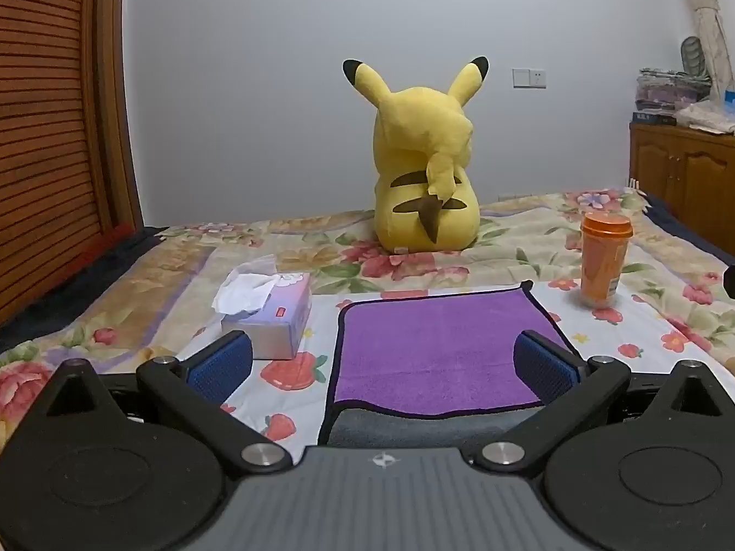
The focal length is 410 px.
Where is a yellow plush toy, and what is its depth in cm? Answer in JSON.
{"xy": [421, 168], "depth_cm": 86.4}
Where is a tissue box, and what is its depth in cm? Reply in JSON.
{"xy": [268, 315], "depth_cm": 48.9}
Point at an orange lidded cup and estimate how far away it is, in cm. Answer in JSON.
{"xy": [603, 258], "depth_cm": 54.2}
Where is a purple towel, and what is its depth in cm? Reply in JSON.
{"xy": [437, 343], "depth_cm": 51.3}
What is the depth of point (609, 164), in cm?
192.5
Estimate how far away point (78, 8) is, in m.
0.658
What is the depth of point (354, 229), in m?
1.054
